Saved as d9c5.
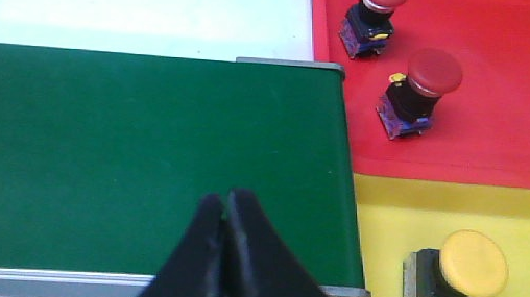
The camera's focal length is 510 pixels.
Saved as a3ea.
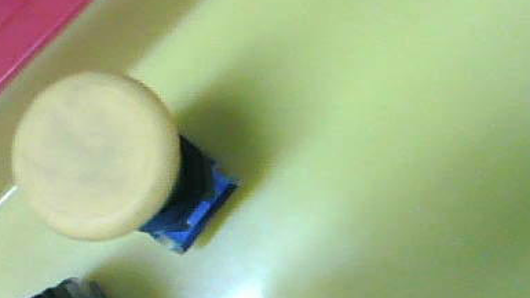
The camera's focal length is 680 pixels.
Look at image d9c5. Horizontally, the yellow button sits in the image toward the right.
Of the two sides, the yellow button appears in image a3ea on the left.
